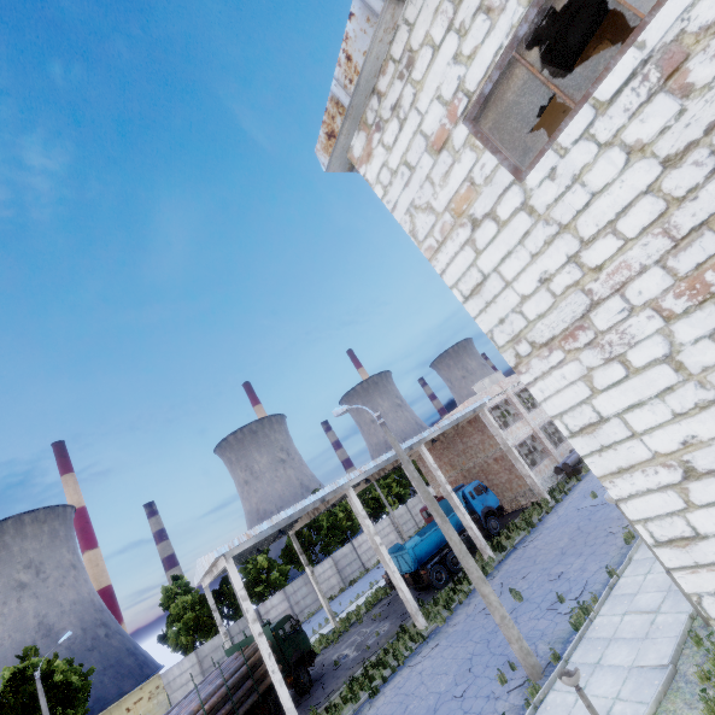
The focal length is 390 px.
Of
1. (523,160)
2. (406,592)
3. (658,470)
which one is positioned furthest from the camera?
(406,592)

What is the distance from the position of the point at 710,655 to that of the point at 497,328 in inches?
392

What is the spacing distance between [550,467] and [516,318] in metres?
30.8

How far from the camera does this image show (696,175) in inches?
115

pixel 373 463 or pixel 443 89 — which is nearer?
pixel 443 89

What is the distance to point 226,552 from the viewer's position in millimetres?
17815

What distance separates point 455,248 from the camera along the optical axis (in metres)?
4.82

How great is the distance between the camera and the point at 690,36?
2737mm

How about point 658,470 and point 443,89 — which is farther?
point 443,89

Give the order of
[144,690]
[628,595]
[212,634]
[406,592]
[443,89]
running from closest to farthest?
[443,89], [628,595], [406,592], [144,690], [212,634]

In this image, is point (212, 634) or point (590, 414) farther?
point (212, 634)

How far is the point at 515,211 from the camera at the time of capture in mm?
4097

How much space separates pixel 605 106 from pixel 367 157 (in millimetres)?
3165

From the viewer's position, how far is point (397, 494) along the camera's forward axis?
55.6 meters

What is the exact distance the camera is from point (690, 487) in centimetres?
353

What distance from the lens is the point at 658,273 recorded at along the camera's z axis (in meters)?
3.27

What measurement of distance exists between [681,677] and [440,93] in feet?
40.7

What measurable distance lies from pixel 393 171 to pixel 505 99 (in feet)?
11.1

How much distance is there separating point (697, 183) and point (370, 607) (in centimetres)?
3270

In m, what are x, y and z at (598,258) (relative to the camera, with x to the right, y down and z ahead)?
(2.29, -0.94, 3.60)

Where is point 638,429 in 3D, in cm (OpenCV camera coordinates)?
(276, 71, 374)

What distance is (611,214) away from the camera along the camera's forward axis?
3.42 metres

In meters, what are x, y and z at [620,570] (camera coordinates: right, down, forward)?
(9.20, 7.44, 13.41)
